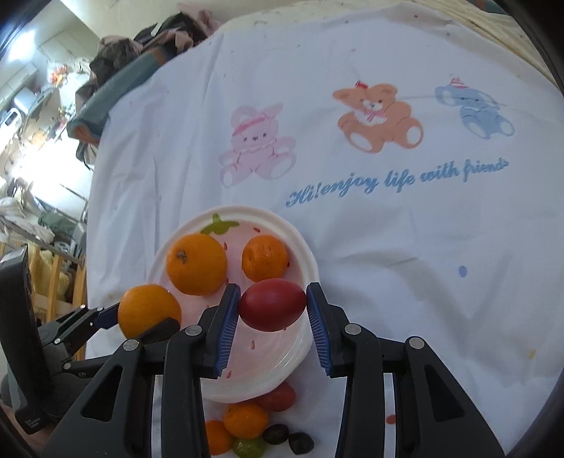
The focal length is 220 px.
Relative to the camera, the red oval fruit located at (272,305) sits at a depth of 0.104 m.
Measured from the camera, the white tablecloth located at (405,247) is 0.159 m away.
The camera's distance to the pink rabbit located at (256,143) comes out to 0.278 m.
The spot at pixel (323,388) sits 0.141 m from the camera.
Between the spot at pixel (291,113) and the spot at pixel (361,140), the more distant from the lens is the spot at pixel (291,113).
The camera sees the spot at pixel (345,280) at a depth of 0.171 m.
The camera sees the spot at pixel (275,92) at a depth of 0.300 m.
